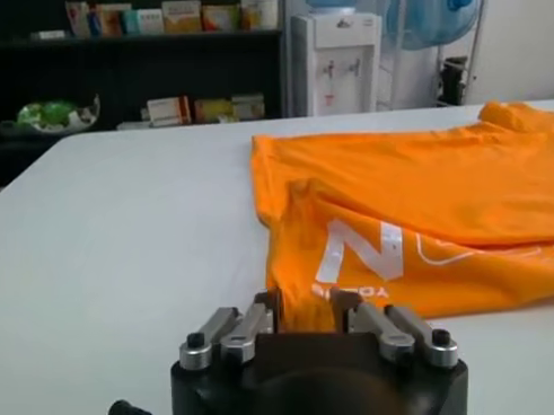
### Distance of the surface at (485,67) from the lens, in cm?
About 191.4 centimeters

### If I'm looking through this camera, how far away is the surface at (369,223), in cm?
About 27.3 centimeters

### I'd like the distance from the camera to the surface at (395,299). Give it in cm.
About 23.8 centimeters

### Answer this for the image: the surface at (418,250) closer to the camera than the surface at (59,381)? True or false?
False

